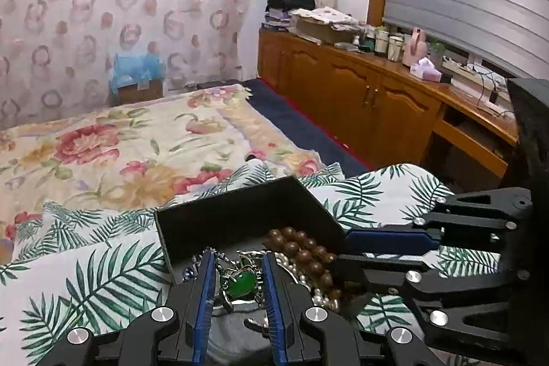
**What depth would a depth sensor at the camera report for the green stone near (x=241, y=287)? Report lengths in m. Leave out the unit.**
0.197

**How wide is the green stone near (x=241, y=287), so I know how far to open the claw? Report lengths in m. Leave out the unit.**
0.021

